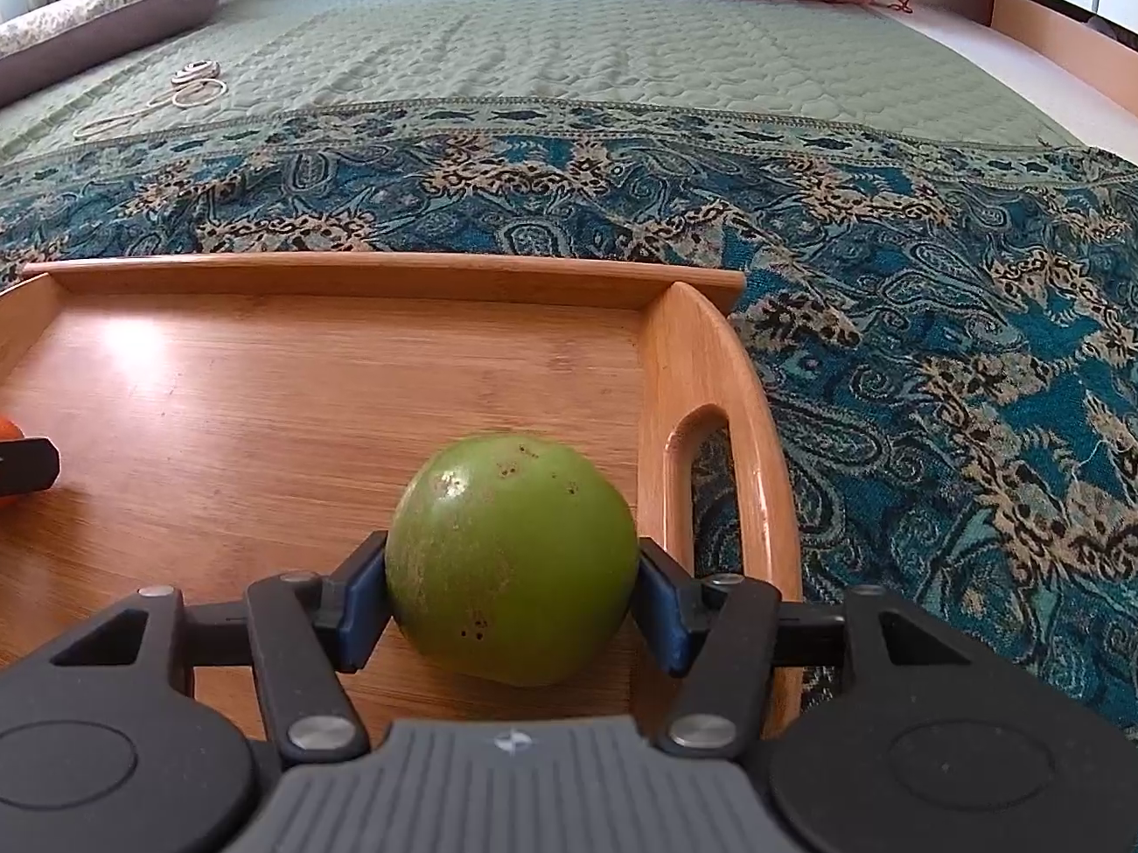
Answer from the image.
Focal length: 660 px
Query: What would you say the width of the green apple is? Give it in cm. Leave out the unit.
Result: 4.6
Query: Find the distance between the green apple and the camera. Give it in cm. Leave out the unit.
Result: 10.7
